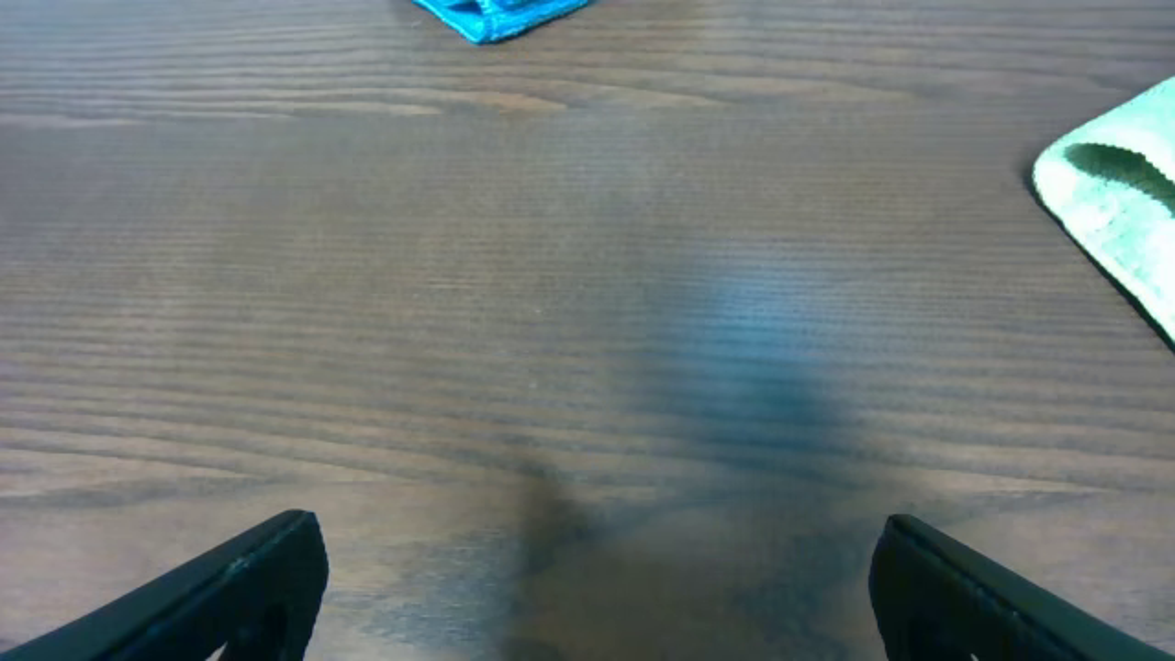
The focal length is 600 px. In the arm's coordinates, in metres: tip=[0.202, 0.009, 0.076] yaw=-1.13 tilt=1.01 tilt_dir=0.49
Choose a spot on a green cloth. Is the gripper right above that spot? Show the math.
Green cloth: at (1104, 173)
Where the gripper would land: (608, 612)
Gap right in the picture ~ 0.192 m
Gap up in the picture ~ 0.153 m
Picture right, in the arm's axes = (cos(yaw), sin(yaw)) = (cos(-1.13), sin(-1.13)) = (0.427, -0.904)
Picture up, in the arm's axes = (-sin(yaw), cos(yaw)) = (0.904, 0.427)
Move = gap right * picture right + gap up * picture up = 0.192 * (0.427, -0.904) + 0.153 * (0.904, 0.427) = (0.220, -0.108) m
Goal = tip + move = (0.202, 0.009) + (0.220, -0.108) = (0.422, -0.099) m
Distance to move = sqrt(0.220**2 + (-0.108)**2) = 0.245 m
Lined up (within 0.02 m)? 0.245 >= 0.02, so no
